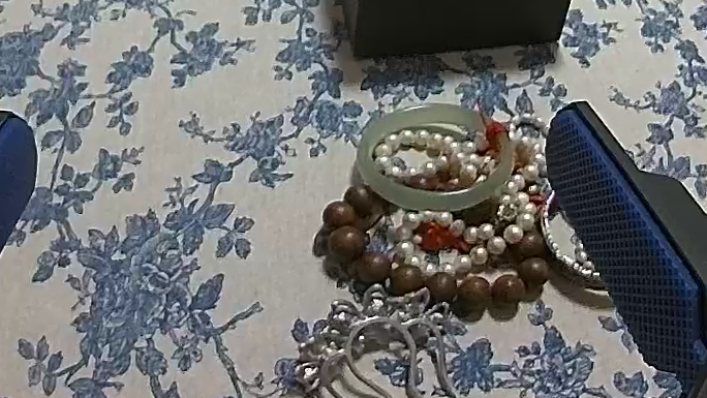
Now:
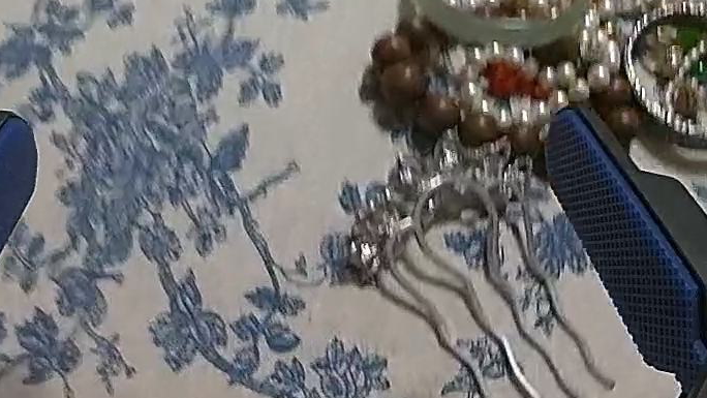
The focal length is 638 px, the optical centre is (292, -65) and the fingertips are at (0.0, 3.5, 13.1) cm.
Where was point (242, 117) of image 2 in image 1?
[218, 267]
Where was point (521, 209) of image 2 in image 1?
[439, 341]
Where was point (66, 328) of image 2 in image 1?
out of view
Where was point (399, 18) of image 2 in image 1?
[349, 187]
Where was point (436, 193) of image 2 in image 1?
[365, 330]
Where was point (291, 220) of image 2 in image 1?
[253, 347]
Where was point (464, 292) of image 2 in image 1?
out of view
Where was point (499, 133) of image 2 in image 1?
[422, 283]
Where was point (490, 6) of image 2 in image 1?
[428, 174]
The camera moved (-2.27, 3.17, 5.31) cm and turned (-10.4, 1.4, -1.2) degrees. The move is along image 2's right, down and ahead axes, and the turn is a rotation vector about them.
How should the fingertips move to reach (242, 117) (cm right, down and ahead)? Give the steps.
Same point in image 1: (218, 267)
Lens distortion: too large to triangulate
Estimated depth: about 20.2 cm
Right of the camera: about -1.6 cm
Down from the camera: about 6.0 cm
Offset = (right, down, depth) - fingertips = (-1.6, 6.0, 20.2) - (0.0, 3.5, 13.1) = (-1.6, 2.5, 7.1) cm
Between the fingers? no
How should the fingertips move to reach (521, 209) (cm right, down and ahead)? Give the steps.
Same point in image 1: (439, 341)
Lens distortion: noticeable, but triangulation still works here
Corrected for the turn = (439, 341) rotated by (10.4, -1.4, 1.2) degrees = (404, 195)
Shift in x = 404 - 521 = -117 px
Pixels from centre = 404 - 292 = 112 px
Depth = (focal length * move right - pixels from centre * move ahead) / shift = (638 * (-2.27) - 112 * 5.31) / (-117) = (-1448.26 - 594.72) / (-117) = -2042.98 / (-117) = 17.5 cm
Right of the camera: about 7.0 cm
Down from the camera: about 8.4 cm
Offset = (right, down, depth) - fingertips = (7.0, 8.4, 17.5) - (0.0, 3.5, 13.1) = (7.0, 4.9, 4.4) cm
Between the fingers? no
